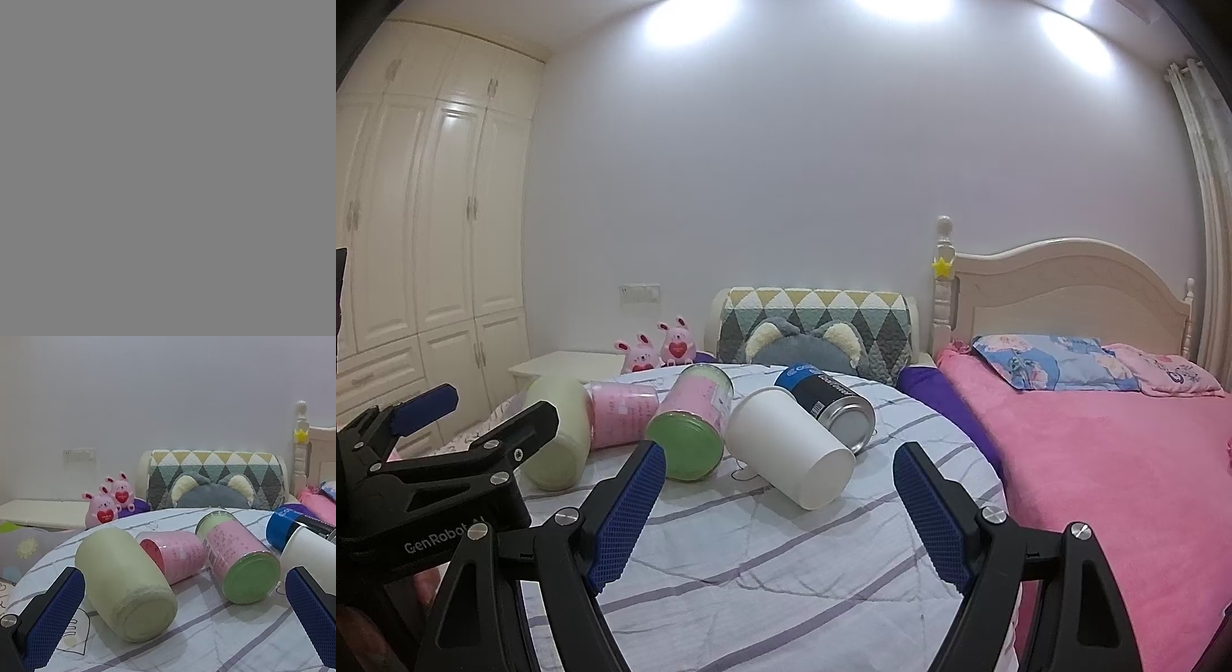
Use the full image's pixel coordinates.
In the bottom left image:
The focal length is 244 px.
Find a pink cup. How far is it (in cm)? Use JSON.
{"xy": [175, 554], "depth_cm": 26.3}
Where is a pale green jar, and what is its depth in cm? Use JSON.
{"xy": [126, 588], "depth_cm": 17.5}
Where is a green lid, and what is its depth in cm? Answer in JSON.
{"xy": [252, 579], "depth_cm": 23.1}
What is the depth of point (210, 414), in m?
1.24
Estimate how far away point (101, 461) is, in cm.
137.9
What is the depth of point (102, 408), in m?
1.29
